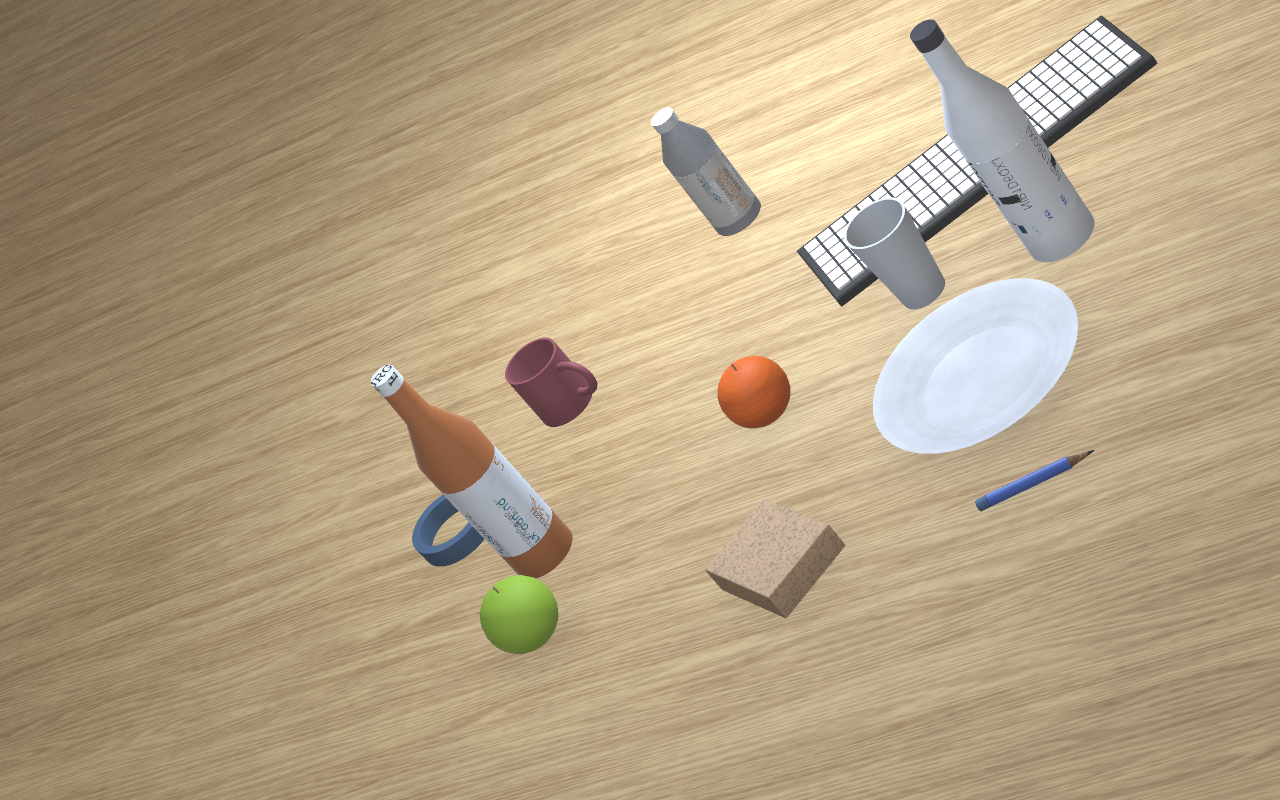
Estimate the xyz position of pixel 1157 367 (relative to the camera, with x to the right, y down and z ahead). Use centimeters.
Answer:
(50.1, -3.1, 261.1)

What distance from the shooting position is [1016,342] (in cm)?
275.2

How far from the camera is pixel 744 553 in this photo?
2720mm

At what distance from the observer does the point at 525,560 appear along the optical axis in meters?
2.935

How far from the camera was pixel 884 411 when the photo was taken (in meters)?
2.773

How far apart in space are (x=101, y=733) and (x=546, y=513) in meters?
0.685

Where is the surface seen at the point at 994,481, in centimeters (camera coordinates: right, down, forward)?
(34.6, 8.0, 263.3)

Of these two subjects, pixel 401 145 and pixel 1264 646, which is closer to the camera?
pixel 1264 646

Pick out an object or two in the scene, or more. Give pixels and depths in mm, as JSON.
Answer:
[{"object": "bottle", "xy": [479, 481], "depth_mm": 2867}, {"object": "box", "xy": [775, 557], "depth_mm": 2687}]

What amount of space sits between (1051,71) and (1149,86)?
0.439ft

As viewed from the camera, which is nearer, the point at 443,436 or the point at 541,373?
the point at 443,436

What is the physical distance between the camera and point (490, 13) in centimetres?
396.3

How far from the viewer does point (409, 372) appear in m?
3.403

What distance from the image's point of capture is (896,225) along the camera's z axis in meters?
2.885

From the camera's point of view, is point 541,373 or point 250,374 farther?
point 250,374

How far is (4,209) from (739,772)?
92.97 inches

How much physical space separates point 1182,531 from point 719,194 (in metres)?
0.893

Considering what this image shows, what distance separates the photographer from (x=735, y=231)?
319.0cm
